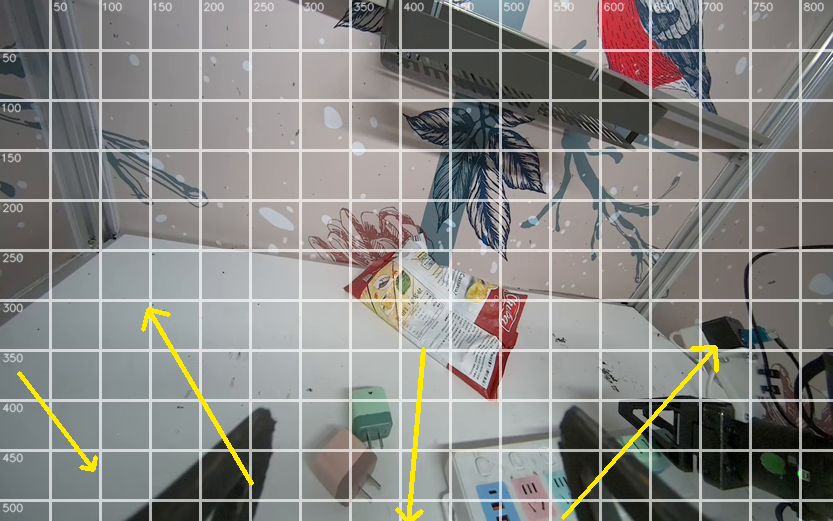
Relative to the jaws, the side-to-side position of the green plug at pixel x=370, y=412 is 0.045 m left.
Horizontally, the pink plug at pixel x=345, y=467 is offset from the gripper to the left.
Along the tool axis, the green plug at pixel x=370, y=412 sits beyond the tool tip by 0.149 m.
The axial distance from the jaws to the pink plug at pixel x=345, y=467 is 0.096 m.
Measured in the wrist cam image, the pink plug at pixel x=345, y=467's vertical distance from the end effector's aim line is 0.194 m down.
